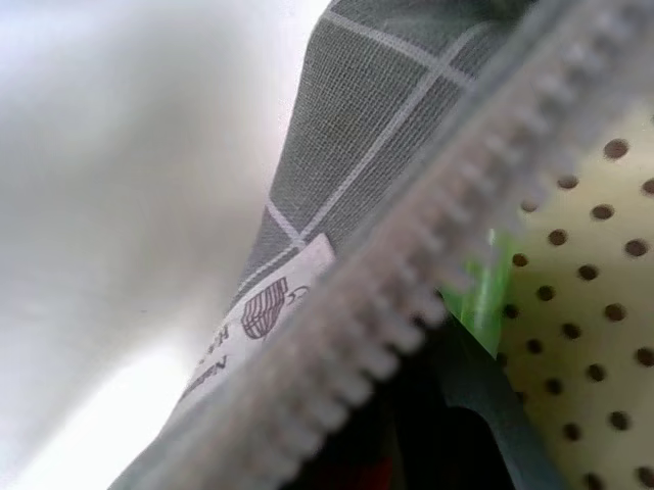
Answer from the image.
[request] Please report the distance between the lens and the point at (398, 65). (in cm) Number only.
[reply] 7.4
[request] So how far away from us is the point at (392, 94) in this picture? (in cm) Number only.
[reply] 7.5
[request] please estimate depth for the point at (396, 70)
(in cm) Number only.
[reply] 7.4
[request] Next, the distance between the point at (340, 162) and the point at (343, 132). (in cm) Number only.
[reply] 0.7
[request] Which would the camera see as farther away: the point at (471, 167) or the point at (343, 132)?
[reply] point at (343, 132)
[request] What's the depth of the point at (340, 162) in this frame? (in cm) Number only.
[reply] 8.5
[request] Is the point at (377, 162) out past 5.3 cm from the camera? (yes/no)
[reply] yes
